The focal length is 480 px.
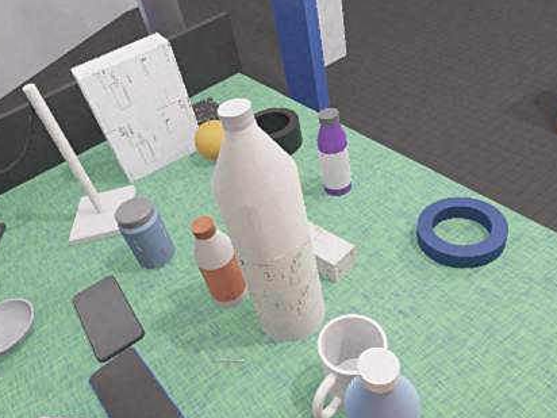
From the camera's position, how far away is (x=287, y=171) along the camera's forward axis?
0.457m

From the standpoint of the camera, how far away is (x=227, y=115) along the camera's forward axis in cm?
41.9

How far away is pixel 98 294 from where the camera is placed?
711mm

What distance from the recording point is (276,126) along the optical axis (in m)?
0.950

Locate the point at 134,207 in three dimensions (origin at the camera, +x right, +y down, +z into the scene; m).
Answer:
(-0.211, -0.002, 0.692)

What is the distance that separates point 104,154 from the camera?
1.028 m

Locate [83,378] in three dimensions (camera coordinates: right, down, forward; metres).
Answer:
(-0.258, 0.222, 0.614)

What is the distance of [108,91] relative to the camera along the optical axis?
81.8 cm

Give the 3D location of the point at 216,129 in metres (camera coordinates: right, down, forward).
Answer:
(-0.114, -0.147, 0.885)

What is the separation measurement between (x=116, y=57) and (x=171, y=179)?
233 mm

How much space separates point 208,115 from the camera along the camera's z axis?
1.011 meters

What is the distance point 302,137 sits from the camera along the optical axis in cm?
91.8

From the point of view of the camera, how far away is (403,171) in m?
0.802
